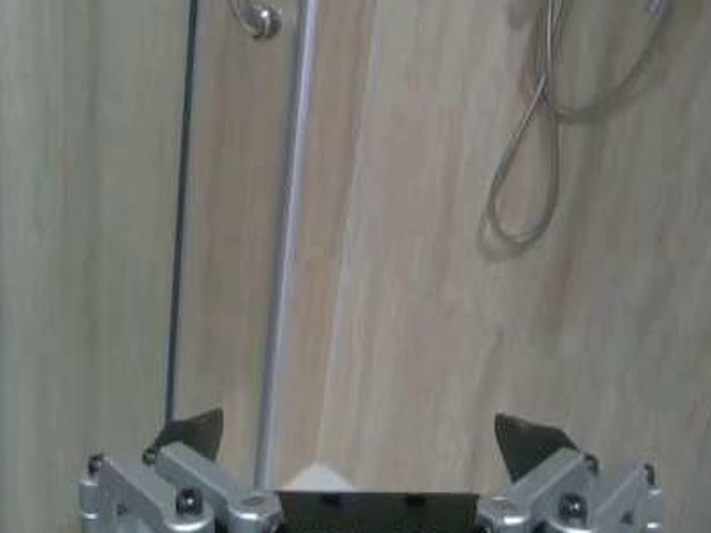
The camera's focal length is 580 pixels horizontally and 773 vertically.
### I want the depth gap: how far behind the surface at column 507, row 138 is the surface at column 315, row 326 in feet? Number only.
0.8

### I'd like the distance from the camera to the surface at column 456, row 451. [feet] Number only.
4.2

### What's the z-distance of the surface at column 574, row 518 from the camera in feet? Number only.
0.4

### If I'm looking through this camera, how far away is the surface at column 477, row 393 in feet? Number only.
4.1

### Need depth of the surface at column 412, row 423 from the camera. [feet] Number only.
4.4

### Camera distance of the surface at column 421, row 183 in feet? Number only.
4.1

